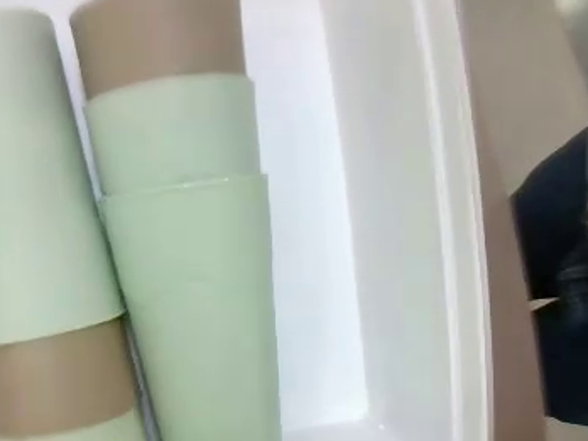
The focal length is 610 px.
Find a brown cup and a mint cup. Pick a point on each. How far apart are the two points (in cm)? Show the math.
Brown cup: pixel (141, 32), depth: about 24.3 cm
Mint cup: pixel (168, 130), depth: about 25.1 cm
Offset across the image: about 4.5 cm
Depth offset = 25.1 - 24.3 = 0.8 cm
Distance = sqrt(offset across the image^2 + depth offset^2) = sqrt(4.5^2 + 0.8^2) = 4.6 cm
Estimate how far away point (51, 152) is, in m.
0.26
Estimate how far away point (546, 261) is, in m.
0.59
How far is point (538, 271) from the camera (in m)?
0.61
